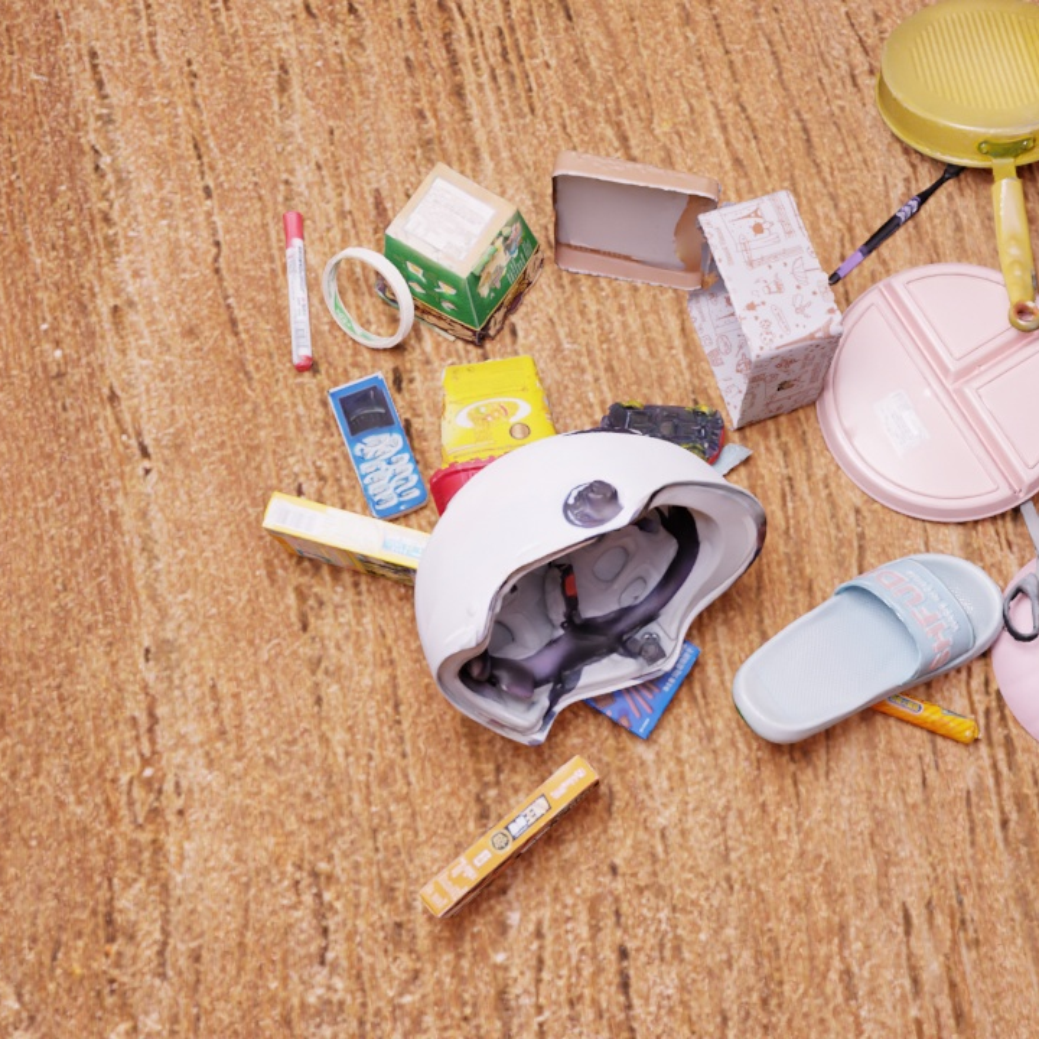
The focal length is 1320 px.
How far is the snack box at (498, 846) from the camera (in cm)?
100.3
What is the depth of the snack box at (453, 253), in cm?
111.0
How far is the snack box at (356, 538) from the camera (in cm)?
104.8
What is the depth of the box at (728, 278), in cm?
107.9
